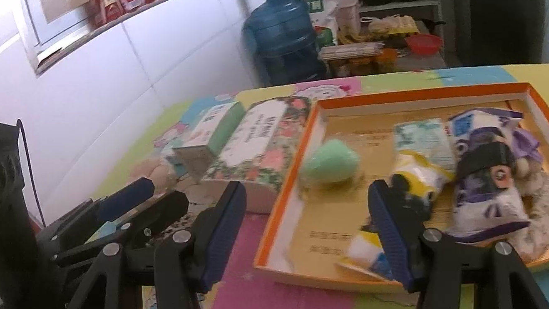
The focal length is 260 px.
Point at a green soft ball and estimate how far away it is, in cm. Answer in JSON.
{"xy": [333, 163], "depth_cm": 23.2}
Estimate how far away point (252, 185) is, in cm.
21.5
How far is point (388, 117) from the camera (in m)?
0.31
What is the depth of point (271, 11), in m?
0.93
